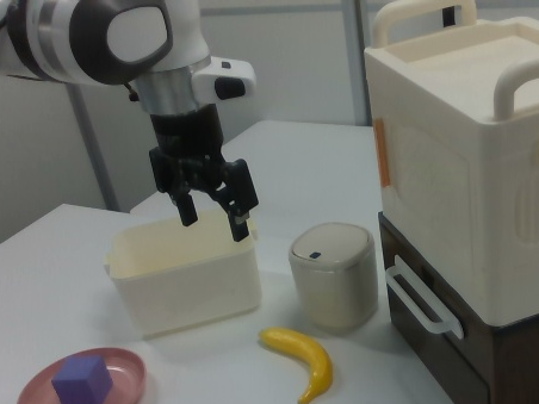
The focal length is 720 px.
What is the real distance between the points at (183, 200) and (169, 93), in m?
0.176
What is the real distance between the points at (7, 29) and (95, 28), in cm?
11.0
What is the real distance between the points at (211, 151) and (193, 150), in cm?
2.1
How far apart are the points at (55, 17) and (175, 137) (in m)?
0.182
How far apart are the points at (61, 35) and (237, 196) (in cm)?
25.1
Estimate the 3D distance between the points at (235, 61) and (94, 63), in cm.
18.9
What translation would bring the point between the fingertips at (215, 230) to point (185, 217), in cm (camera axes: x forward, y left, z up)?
1.2, 4.0, 1.8
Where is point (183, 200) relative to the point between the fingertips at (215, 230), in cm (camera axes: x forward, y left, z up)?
0.2, 4.1, 3.8
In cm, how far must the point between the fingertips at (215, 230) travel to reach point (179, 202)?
5.8
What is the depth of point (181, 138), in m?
0.806
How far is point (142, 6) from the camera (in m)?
0.681
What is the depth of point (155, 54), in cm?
71.0
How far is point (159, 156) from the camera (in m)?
0.885
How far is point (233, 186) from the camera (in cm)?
82.6
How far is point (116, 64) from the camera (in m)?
0.680
